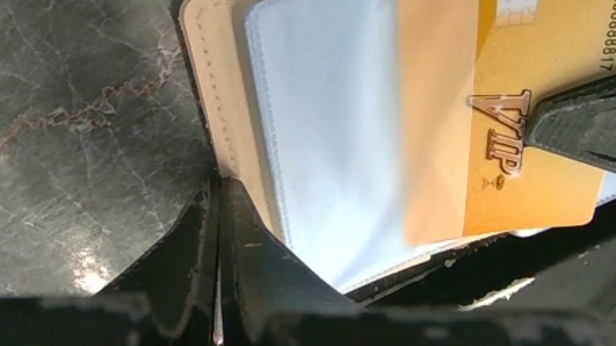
Before grasping the gold credit card at x=520, y=27, does the gripper need to go left?
no
Teleop check — nudging the hand 2 inches forward, would it still be short of the gold credit card at x=520, y=27?
no
